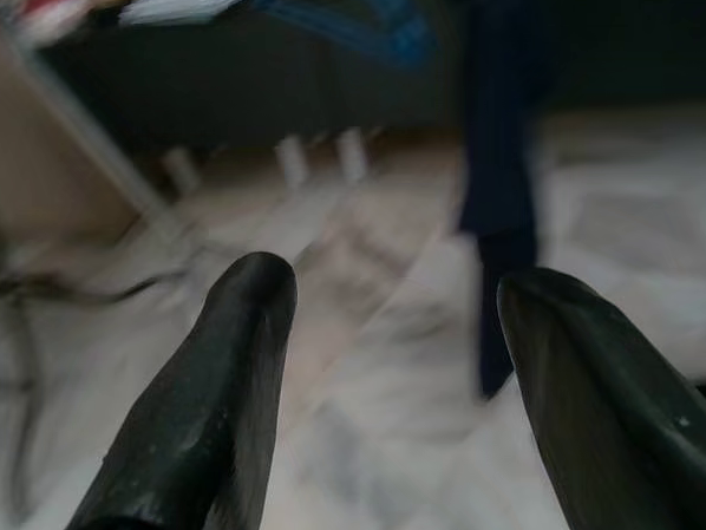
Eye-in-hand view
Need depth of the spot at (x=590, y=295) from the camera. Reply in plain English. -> The spot at (x=590, y=295) lies at roughly 77mm from the camera.
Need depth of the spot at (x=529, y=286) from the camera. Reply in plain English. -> The spot at (x=529, y=286) lies at roughly 86mm from the camera.
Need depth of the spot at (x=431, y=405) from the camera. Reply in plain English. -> The spot at (x=431, y=405) lies at roughly 866mm from the camera.
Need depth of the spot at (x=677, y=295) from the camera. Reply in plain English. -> The spot at (x=677, y=295) lies at roughly 893mm from the camera.
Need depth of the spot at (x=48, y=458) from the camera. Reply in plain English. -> The spot at (x=48, y=458) lies at roughly 961mm from the camera.
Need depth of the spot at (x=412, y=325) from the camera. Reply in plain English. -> The spot at (x=412, y=325) lies at roughly 985mm from the camera.
